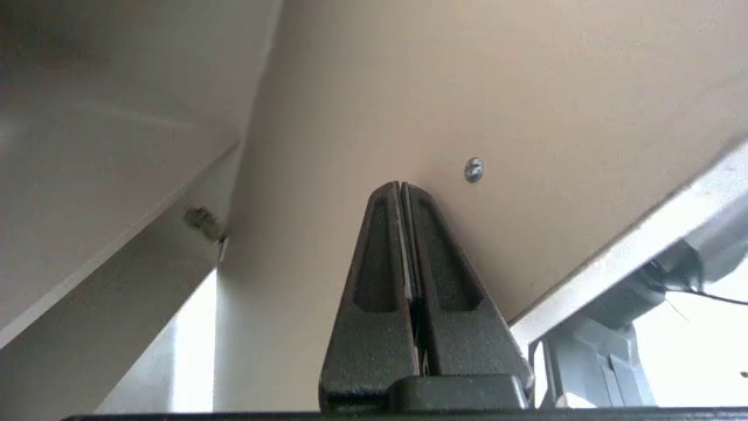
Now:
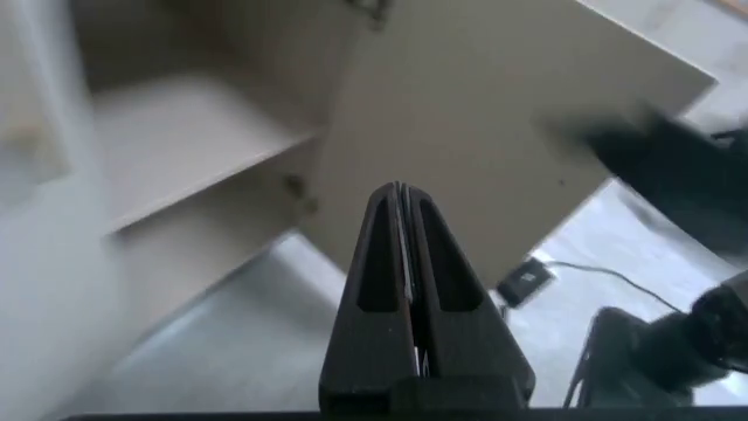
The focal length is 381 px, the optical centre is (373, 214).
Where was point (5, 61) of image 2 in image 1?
out of view
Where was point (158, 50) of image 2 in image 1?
out of view
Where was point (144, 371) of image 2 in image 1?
out of view
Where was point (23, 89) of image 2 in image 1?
out of view
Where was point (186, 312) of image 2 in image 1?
out of view
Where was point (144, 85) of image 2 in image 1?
out of view
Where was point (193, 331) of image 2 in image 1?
out of view
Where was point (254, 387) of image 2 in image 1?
out of view
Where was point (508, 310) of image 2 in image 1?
hidden
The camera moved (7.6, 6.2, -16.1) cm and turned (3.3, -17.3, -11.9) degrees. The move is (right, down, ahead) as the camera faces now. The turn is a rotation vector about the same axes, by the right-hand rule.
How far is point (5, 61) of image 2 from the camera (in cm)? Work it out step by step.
Same point in image 1: out of view, so can't triangulate
Depth ≈ 20.0 cm
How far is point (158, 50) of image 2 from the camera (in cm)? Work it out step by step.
Same point in image 1: out of view, so can't triangulate
Depth ≈ 65.9 cm
